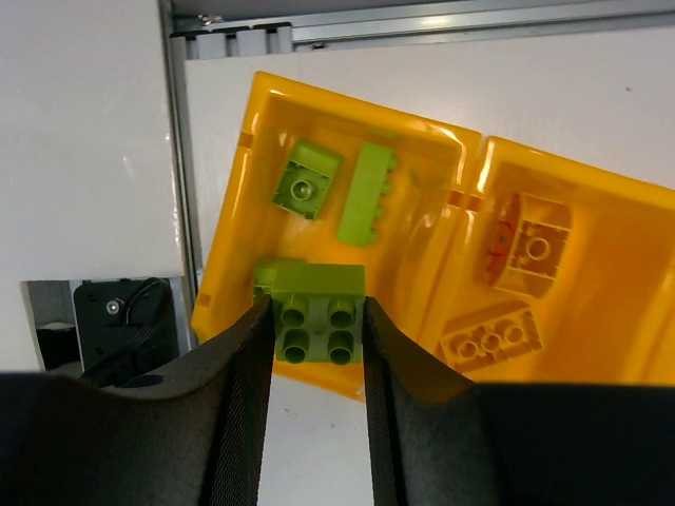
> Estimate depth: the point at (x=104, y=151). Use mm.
288
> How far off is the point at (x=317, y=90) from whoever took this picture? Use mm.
207
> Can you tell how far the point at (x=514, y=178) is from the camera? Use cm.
22.5
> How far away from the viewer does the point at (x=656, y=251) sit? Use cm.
21.6
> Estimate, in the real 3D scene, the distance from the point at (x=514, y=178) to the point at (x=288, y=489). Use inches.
11.1
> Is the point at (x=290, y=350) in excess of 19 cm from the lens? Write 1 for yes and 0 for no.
0
